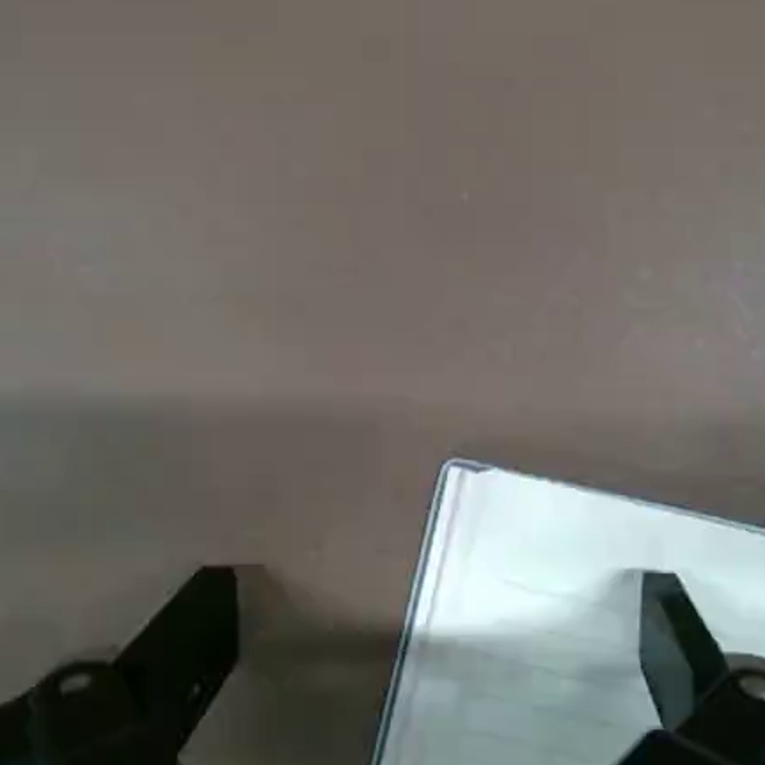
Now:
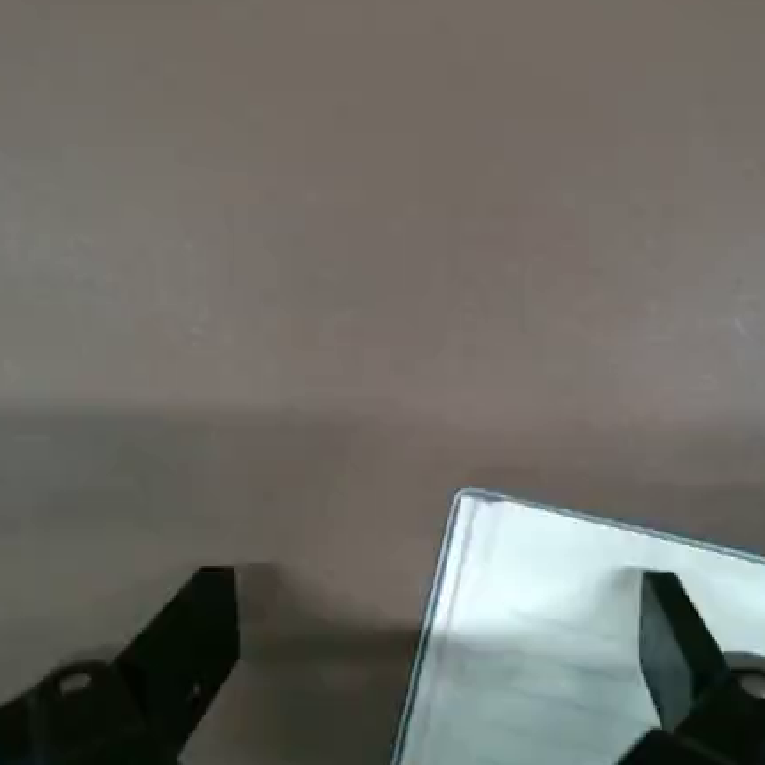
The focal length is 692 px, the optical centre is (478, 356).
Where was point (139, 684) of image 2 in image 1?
on the gripper
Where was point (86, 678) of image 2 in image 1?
on the gripper
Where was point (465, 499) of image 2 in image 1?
[452, 470]
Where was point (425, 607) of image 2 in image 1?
[412, 588]
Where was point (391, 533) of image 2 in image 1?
[376, 510]
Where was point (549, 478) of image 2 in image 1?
[541, 453]
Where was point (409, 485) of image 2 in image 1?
[395, 460]
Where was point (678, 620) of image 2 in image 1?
on the gripper
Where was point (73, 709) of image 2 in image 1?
on the gripper
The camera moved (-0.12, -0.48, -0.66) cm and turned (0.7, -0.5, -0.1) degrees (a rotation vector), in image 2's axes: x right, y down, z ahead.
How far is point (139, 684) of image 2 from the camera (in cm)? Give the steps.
In image 1: it moves with the camera, so can't triangulate
Estimated depth ≈ 10.6 cm
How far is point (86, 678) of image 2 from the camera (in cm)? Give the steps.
In image 1: it moves with the camera, so can't triangulate
Estimated depth ≈ 9.7 cm
